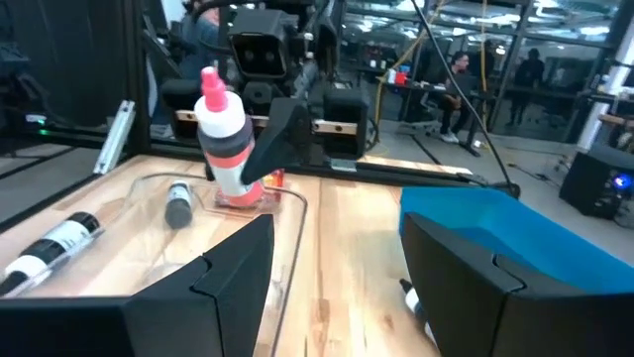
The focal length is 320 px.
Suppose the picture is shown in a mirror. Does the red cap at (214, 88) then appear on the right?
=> Yes.
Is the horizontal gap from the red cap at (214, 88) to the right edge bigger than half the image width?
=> Yes.
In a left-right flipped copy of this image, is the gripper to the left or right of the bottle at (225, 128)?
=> Left.
